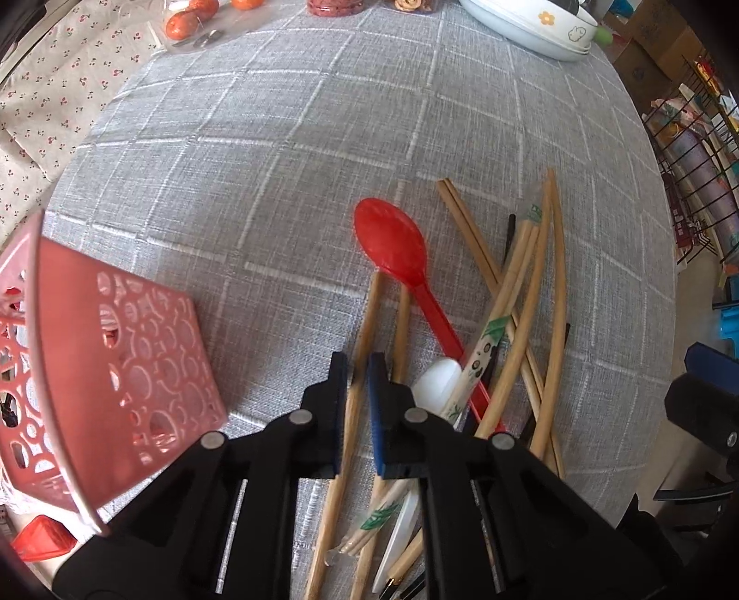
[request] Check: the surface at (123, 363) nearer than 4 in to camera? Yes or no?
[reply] Yes.
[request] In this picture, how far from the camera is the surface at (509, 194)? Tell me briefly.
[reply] Measured from the camera, the surface at (509, 194) is 14.1 cm away.
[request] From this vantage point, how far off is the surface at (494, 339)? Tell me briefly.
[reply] Along the camera's viewing axis, the surface at (494, 339) is 11.1 cm out.
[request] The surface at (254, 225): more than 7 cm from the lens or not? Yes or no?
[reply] Yes.
